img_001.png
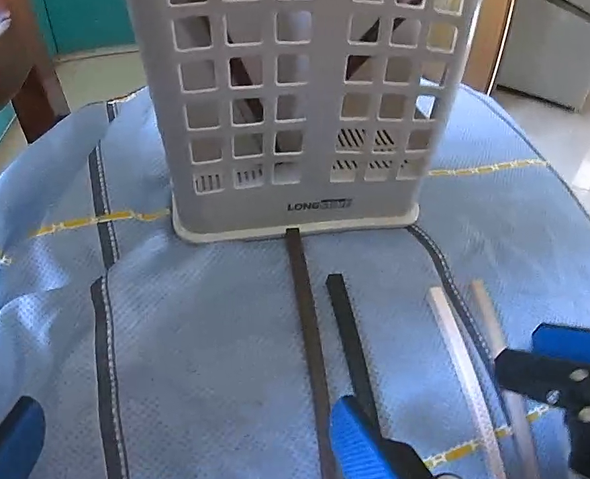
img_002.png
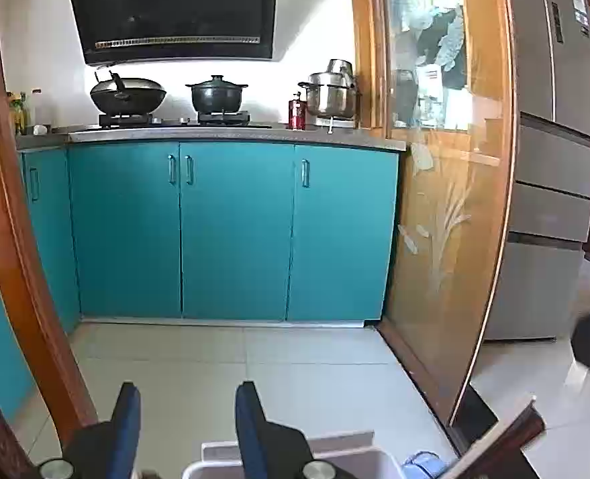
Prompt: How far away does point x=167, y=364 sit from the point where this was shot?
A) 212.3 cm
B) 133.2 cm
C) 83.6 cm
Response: B)

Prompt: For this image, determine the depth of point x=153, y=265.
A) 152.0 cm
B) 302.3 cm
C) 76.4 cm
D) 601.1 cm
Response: A)

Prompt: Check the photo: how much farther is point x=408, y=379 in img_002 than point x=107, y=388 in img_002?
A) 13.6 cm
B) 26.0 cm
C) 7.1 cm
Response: B)

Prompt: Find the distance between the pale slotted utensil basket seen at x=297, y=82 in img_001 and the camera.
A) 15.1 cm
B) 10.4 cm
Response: A)

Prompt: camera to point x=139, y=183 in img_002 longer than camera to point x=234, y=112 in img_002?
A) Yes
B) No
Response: B)

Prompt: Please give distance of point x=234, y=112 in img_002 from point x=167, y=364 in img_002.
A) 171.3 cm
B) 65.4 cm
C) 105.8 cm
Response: C)

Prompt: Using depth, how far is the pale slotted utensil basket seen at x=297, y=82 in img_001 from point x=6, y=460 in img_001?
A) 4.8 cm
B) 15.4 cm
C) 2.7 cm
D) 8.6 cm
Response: B)

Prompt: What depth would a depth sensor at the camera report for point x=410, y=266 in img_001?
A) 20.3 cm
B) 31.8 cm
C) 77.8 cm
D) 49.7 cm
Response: A)

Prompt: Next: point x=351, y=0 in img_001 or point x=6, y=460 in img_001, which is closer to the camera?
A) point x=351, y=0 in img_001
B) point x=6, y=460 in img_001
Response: B)

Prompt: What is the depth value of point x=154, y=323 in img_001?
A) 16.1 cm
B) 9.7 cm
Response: A)

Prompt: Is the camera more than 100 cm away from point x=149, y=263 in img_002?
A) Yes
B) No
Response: A)

